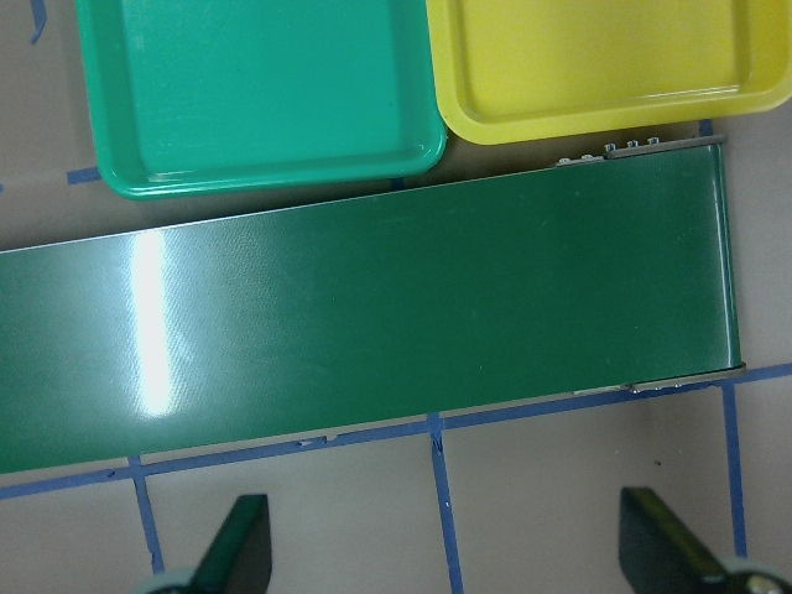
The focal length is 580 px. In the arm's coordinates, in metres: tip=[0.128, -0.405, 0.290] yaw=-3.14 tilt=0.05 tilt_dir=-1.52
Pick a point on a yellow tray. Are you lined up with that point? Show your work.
Yellow tray: pixel (526, 68)
Going straight down, the gripper lands at: (418, 362)
Gap right in the picture ~ 0.085 m
Gap up in the picture ~ 0.210 m
Picture right, in the arm's axes = (cos(yaw), sin(yaw)) = (cos(-3.14), sin(-3.14)) = (-1.000, -0.002)
Picture up, in the arm's axes = (-sin(yaw), cos(yaw)) = (0.002, -1.000)
Move = gap right * picture right + gap up * picture up = 0.085 * (-1.000, -0.002) + 0.210 * (0.002, -1.000) = (-0.085, -0.210) m
Goal = tip + move = (0.128, -0.405) + (-0.085, -0.210) = (0.043, -0.615) m
Length of the move = sqrt((-0.085)**2 + (-0.210)**2) = 0.227 m
Lined up (within 0.02 m)? 0.227 >= 0.02, so no
